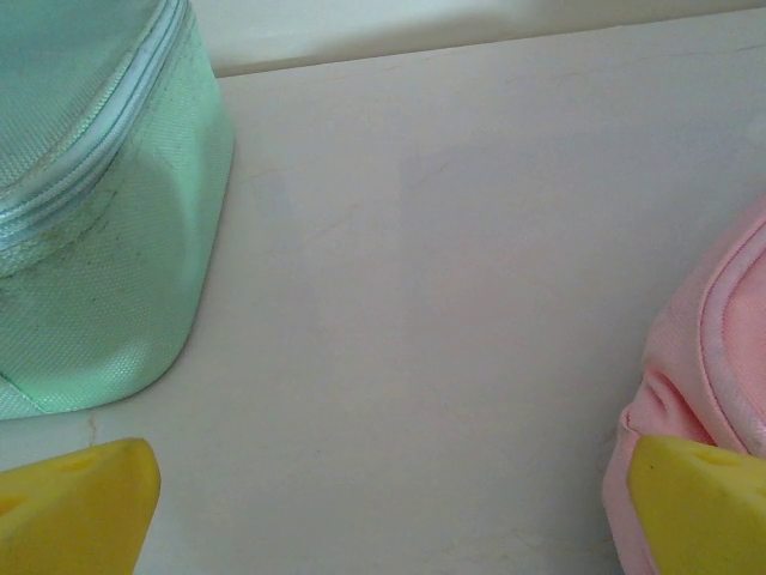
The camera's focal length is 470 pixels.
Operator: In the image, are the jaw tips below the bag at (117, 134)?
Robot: Yes.
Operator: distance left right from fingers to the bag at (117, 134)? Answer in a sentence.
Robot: The arm's lateral step to align the jaws with the bag at (117, 134) is 9.3 cm to the left.
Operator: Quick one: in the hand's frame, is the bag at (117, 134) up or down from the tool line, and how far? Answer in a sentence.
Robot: The vertical component of the bag at (117, 134)'s offset from the gripper axis, in the wrist image, is 5.0 cm up.
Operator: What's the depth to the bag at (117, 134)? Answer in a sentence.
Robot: The bag at (117, 134) sits 16.0 cm from the camera.
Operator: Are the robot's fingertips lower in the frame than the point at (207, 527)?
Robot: No.
